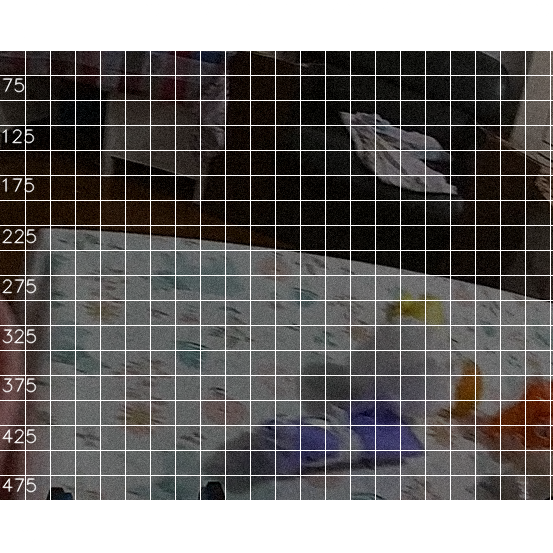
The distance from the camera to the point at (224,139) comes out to 1.47 m.
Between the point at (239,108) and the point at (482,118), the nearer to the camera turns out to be the point at (239,108).
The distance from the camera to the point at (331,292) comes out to 0.38 m.
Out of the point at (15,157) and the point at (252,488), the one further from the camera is the point at (15,157).
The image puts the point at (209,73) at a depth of 1.44 m.
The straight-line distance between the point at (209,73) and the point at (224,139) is 0.21 m.
